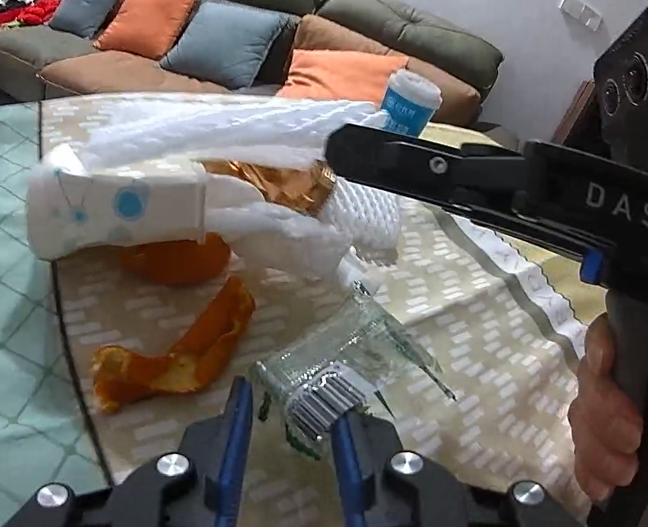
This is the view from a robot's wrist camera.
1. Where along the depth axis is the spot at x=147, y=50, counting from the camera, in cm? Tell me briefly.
Estimated at 134.3 cm.
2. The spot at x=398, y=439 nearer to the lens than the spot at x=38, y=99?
yes
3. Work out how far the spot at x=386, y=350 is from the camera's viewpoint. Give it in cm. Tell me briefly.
About 12.1 cm.
